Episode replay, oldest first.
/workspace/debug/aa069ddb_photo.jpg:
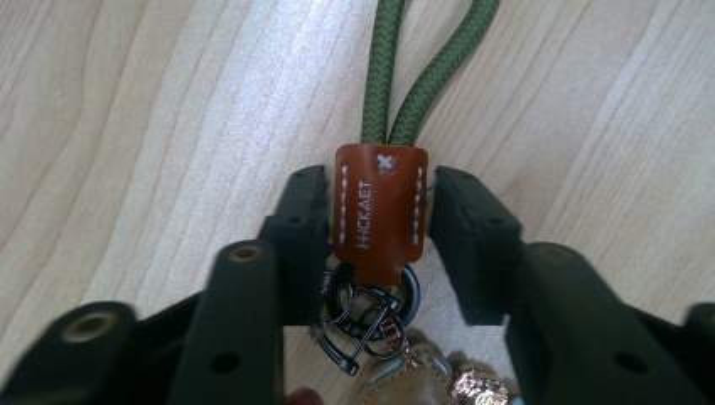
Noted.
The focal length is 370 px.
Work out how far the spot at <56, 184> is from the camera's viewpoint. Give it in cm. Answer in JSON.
{"estimate_cm": 10.8}
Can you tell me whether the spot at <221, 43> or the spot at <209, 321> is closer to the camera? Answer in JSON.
{"estimate": "spot at <209, 321>"}
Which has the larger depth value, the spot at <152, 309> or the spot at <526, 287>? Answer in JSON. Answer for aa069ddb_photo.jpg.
{"estimate": "spot at <152, 309>"}
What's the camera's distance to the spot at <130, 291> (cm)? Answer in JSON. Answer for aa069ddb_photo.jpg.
{"estimate_cm": 11.2}
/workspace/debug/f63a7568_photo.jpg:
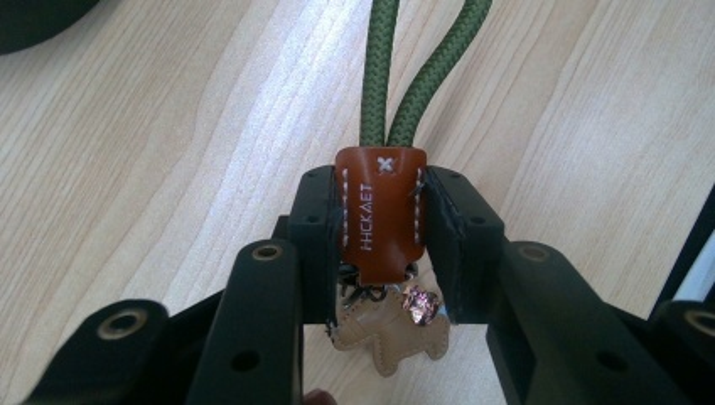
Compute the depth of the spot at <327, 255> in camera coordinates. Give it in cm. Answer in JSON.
{"estimate_cm": 8.0}
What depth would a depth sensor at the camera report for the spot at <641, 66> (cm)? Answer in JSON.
{"estimate_cm": 17.2}
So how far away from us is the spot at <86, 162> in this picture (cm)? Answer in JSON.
{"estimate_cm": 15.8}
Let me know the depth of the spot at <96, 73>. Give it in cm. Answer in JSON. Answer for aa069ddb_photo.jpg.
{"estimate_cm": 10.4}
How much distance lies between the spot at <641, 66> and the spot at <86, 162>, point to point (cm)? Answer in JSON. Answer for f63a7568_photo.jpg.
{"estimate_cm": 25.7}
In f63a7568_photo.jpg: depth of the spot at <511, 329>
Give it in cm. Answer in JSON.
{"estimate_cm": 7.0}
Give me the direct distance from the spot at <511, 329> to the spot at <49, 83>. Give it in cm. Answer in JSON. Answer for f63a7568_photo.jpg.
{"estimate_cm": 20.0}
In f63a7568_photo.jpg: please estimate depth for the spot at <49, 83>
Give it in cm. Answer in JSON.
{"estimate_cm": 15.8}
